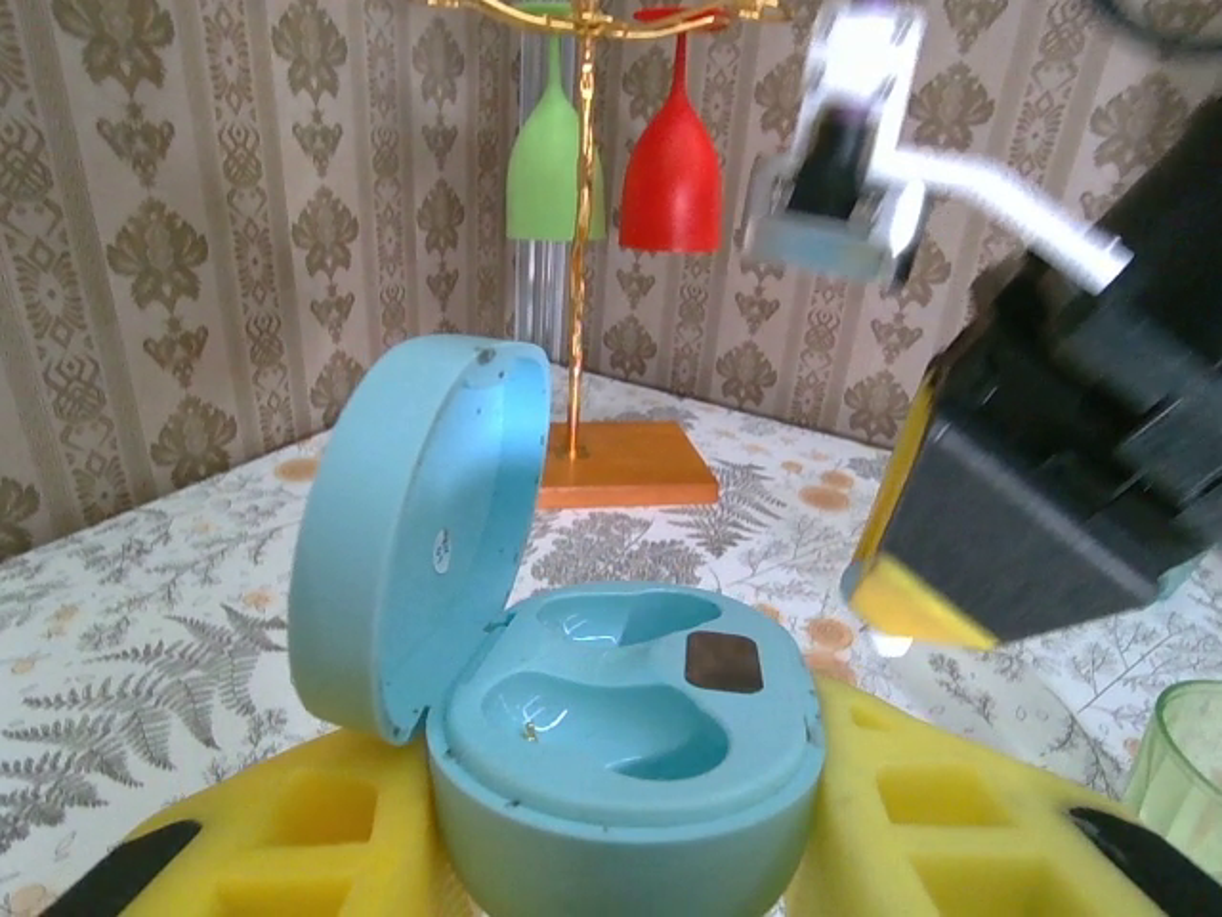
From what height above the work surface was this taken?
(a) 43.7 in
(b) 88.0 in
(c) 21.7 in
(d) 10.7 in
(d) 10.7 in
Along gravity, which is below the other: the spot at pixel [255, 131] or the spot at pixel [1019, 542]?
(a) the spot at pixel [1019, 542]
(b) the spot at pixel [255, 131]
(a) the spot at pixel [1019, 542]
